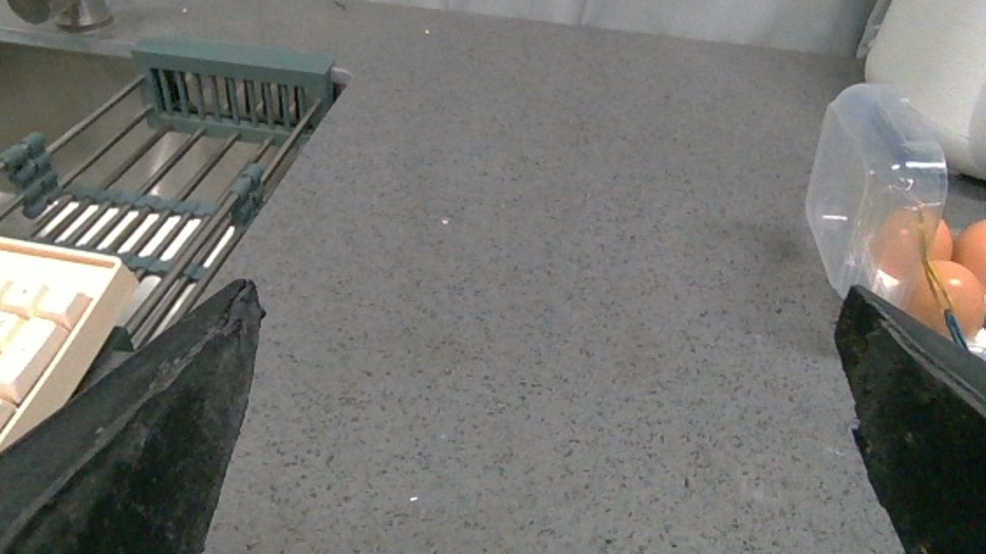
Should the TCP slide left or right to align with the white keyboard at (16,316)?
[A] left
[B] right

A

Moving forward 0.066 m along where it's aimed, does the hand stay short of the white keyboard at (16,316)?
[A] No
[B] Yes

B

